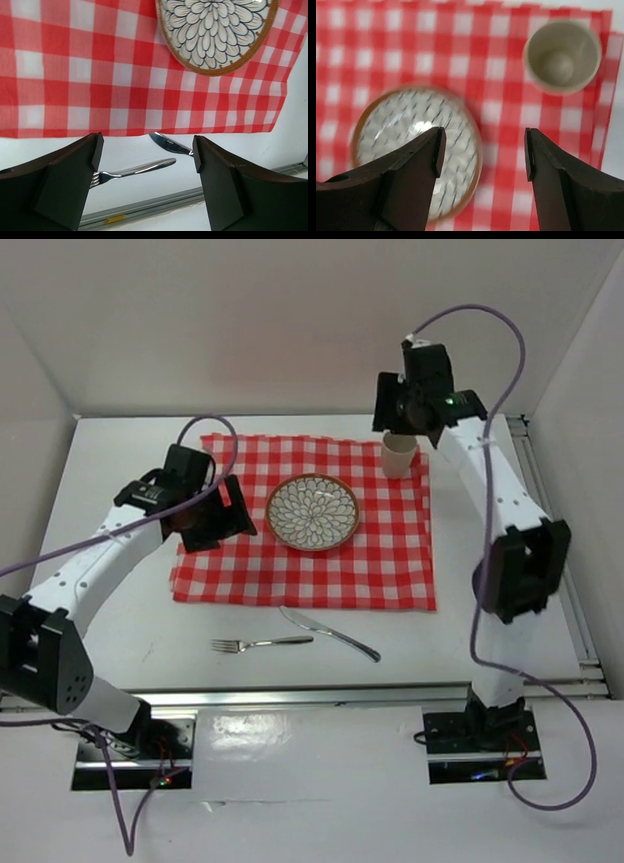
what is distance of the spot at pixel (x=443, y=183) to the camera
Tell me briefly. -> Somewhere near 39.2 cm.
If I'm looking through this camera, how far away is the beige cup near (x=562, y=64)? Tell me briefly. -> 34.4 cm from the camera.
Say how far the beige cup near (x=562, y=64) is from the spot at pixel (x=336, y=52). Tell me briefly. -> Approximately 37.2 cm.
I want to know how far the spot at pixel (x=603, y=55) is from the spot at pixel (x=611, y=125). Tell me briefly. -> Roughly 9.8 cm.
